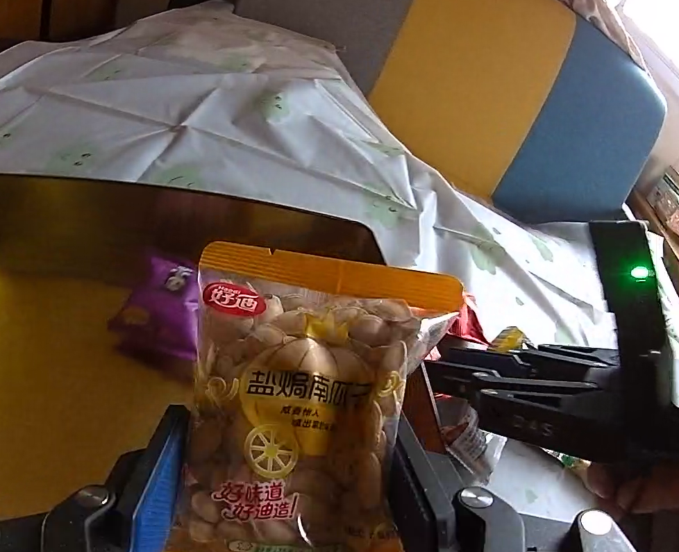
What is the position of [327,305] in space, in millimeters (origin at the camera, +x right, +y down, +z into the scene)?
(-3, 8, 112)

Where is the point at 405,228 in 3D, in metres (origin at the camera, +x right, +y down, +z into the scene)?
(0.062, -0.045, 0.396)

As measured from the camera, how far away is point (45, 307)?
0.21 m

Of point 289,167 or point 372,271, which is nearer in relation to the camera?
point 372,271

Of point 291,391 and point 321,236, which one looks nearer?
point 291,391

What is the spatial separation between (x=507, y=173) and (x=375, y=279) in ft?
3.31

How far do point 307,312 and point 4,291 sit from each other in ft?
0.70

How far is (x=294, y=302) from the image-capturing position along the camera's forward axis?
112mm

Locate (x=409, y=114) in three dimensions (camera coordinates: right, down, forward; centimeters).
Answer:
(17.4, -37.9, 95.2)

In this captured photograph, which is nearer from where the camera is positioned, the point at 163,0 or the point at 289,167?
the point at 289,167

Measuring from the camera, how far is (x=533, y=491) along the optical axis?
0.847ft

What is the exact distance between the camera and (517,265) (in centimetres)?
43.7

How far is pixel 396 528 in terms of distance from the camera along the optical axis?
0.298 ft

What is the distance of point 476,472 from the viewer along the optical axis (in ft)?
0.77

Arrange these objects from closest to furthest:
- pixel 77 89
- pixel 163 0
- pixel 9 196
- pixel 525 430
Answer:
pixel 525 430 < pixel 9 196 < pixel 77 89 < pixel 163 0

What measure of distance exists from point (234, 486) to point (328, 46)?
918 mm

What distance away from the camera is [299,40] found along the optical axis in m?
0.77

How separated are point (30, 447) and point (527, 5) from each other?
114.2 cm

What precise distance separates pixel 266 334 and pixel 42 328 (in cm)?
17.8

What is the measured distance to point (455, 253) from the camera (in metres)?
0.41

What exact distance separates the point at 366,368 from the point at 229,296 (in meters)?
0.04

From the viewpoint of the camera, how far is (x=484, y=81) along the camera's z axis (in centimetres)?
89.1

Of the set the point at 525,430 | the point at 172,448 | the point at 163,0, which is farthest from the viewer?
the point at 163,0
